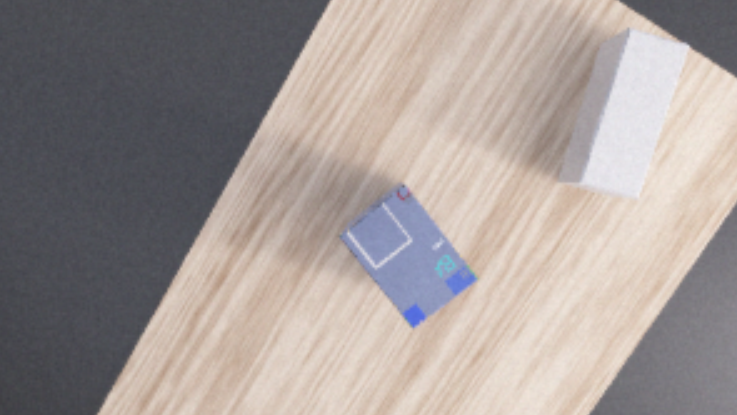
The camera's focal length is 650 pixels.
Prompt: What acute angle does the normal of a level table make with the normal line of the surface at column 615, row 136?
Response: Approximately 0°

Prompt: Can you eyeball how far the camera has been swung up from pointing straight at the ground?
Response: Approximately 3°

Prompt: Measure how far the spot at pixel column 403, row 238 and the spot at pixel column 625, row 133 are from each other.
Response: Approximately 14.5 cm

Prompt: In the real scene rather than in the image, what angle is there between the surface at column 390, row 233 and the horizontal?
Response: Approximately 0°

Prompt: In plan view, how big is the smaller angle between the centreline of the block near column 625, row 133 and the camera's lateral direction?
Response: Approximately 75°

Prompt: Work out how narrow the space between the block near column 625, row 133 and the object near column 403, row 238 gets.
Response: Approximately 7.9 cm

